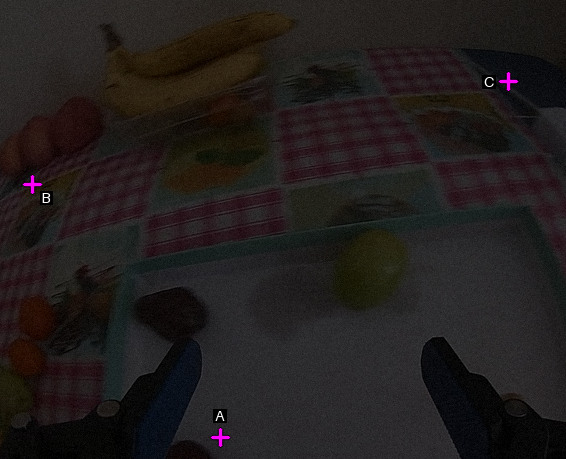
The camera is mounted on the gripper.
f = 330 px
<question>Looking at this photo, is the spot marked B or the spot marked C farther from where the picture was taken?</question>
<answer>The spot marked B</answer>
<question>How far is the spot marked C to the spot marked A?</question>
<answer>19.1 inches</answer>
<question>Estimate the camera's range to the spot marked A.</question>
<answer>6.6 inches</answer>
